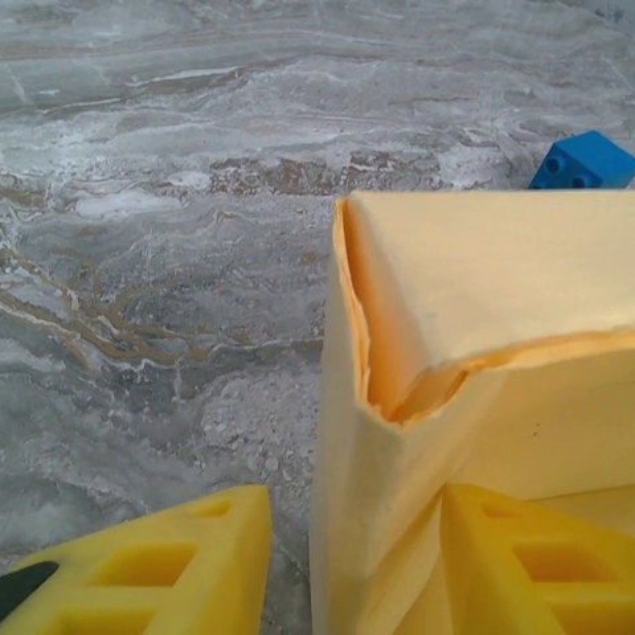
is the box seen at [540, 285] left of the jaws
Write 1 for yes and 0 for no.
0

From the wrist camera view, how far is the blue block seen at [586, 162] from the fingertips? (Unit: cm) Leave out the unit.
21.8

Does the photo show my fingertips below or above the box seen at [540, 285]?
below

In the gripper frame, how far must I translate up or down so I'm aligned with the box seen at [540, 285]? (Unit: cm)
4.9 up

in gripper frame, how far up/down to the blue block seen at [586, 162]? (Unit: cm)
3.3 up

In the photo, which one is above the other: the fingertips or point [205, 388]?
point [205, 388]

